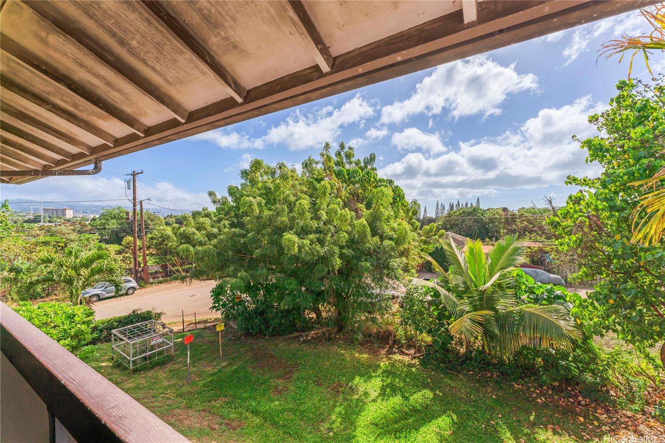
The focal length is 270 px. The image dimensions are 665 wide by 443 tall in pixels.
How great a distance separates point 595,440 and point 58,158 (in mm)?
7184

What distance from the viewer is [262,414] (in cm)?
429

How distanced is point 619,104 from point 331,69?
5.01 metres

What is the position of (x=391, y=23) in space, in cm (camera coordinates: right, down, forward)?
(23, -79, 107)

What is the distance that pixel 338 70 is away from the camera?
3.87ft

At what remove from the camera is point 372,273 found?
6062 mm

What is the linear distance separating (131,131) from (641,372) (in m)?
7.34

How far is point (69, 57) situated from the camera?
4.52 ft

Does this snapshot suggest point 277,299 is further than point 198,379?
Yes

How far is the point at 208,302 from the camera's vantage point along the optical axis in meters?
11.7

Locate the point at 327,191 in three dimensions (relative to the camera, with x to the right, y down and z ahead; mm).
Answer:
(-109, -678, 6125)

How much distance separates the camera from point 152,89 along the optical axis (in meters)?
1.54

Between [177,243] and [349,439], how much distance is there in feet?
18.8

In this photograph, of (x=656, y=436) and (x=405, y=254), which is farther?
(x=405, y=254)

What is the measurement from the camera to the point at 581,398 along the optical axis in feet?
14.1

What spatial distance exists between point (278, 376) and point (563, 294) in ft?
18.1

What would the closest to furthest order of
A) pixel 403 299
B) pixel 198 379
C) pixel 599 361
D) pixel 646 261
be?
pixel 646 261 < pixel 599 361 < pixel 198 379 < pixel 403 299

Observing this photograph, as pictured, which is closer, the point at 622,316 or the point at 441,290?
the point at 622,316

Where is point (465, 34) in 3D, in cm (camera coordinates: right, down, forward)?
(47, -66, 95)

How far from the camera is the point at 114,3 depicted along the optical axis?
110 centimetres

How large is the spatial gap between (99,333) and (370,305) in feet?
25.0

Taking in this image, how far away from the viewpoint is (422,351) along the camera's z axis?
611cm

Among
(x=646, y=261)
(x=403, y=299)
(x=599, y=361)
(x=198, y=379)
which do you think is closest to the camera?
(x=646, y=261)
